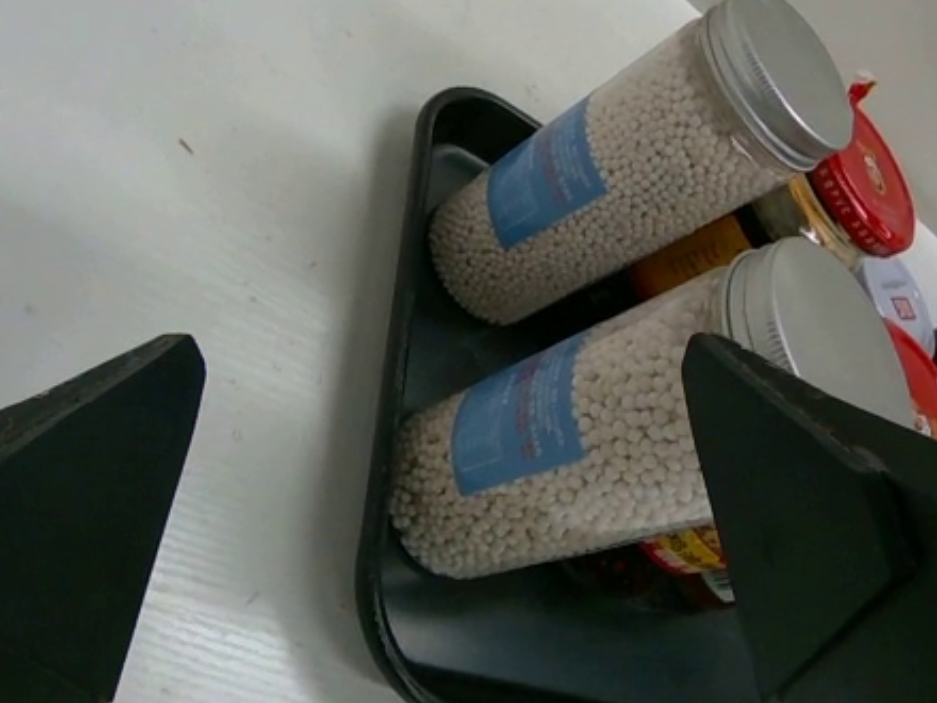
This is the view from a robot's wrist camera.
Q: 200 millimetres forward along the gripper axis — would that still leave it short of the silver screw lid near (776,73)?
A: Nope.
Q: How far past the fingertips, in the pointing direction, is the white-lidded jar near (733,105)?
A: 101 millimetres.
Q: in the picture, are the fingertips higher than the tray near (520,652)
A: Yep.
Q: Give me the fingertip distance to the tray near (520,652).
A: 176 millimetres.
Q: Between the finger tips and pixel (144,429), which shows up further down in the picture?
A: Pixel (144,429).
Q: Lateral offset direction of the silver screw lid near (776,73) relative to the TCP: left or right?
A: Right.
